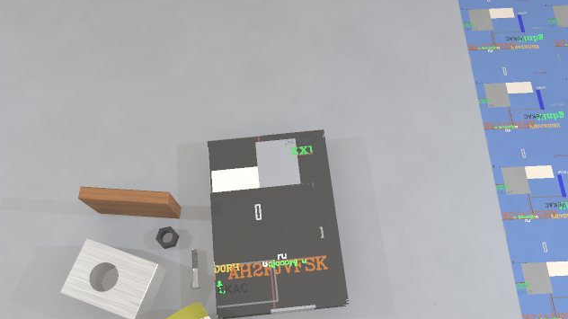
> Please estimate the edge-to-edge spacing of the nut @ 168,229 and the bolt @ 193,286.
About 1.8 centimetres
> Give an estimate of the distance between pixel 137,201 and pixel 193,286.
About 9.8 centimetres
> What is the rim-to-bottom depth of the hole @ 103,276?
About 3.2 centimetres
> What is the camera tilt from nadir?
About 22°
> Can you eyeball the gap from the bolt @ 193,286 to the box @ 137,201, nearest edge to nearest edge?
About 3.7 centimetres
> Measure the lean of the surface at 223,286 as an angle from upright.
About 90°
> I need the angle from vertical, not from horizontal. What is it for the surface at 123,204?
About 2°
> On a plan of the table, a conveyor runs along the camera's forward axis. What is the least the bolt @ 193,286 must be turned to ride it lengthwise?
About 6°
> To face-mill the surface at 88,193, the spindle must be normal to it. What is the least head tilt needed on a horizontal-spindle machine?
About 88°
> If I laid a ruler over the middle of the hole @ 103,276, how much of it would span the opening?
About 2.7 centimetres
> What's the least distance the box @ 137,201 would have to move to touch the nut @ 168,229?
About 1.1 centimetres
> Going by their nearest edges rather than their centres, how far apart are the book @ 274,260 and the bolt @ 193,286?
About 1.6 centimetres
